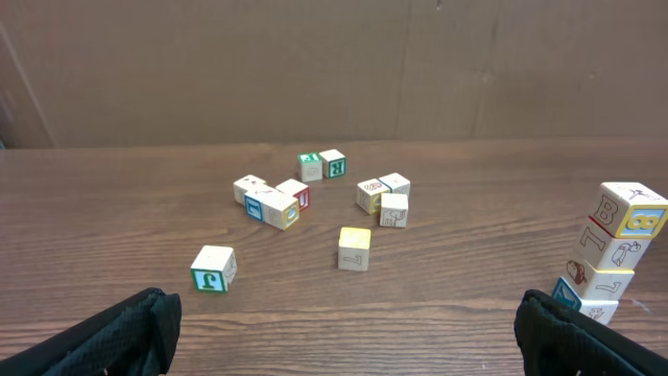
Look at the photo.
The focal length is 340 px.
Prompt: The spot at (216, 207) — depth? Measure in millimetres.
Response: Roughly 436 mm

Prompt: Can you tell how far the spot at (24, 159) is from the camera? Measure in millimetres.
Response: Roughly 557 mm

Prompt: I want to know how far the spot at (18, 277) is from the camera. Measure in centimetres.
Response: Roughly 32.8 cm

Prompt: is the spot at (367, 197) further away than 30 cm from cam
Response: Yes

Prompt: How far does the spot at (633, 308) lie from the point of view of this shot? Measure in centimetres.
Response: Roughly 30.1 cm

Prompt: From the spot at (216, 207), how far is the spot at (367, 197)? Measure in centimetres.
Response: Roughly 19.4 cm

